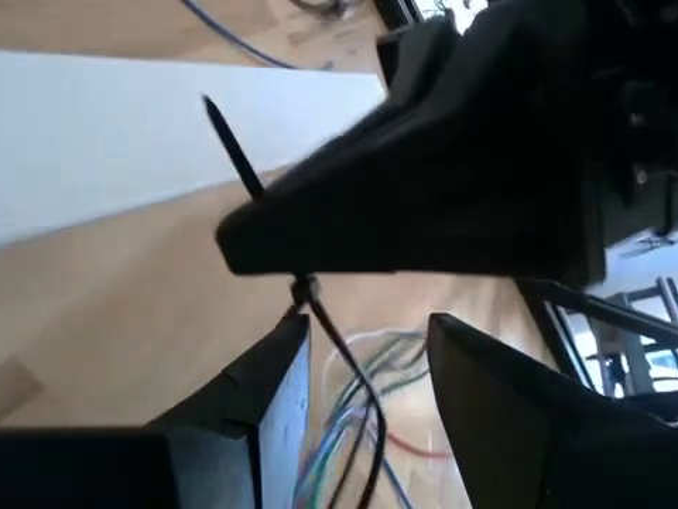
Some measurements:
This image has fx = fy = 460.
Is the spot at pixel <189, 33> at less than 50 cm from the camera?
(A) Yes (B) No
A
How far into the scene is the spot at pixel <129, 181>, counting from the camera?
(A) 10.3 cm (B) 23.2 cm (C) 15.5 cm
C
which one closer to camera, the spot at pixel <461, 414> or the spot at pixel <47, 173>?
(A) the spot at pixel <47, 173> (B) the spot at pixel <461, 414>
B
